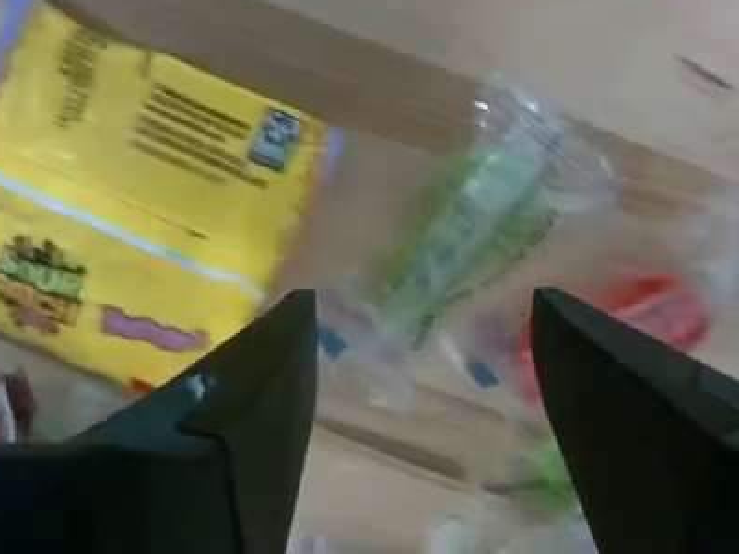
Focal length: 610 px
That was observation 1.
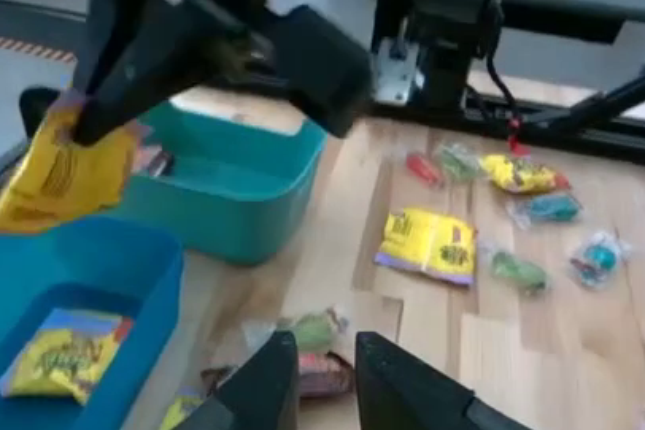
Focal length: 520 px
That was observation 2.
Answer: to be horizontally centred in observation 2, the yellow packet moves right.
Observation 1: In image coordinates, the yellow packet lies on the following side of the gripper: left.
